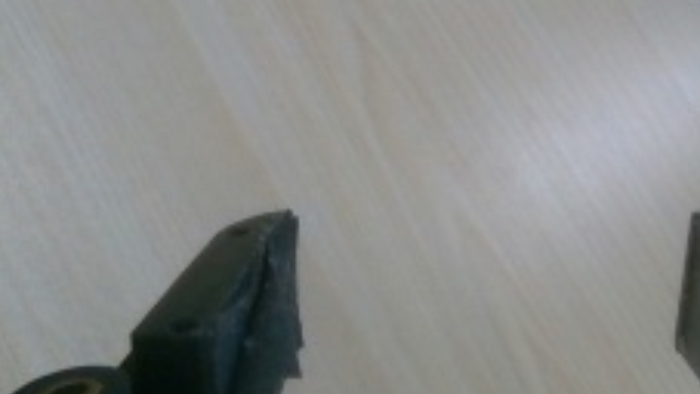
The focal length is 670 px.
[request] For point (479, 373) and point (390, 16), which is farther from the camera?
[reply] point (390, 16)
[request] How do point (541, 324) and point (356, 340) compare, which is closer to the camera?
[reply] point (356, 340)
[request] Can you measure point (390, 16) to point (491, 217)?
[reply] 9.4 cm
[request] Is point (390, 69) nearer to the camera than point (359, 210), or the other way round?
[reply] point (359, 210)
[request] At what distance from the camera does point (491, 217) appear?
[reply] 25.5 cm
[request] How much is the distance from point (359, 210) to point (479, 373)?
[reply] 6.8 cm
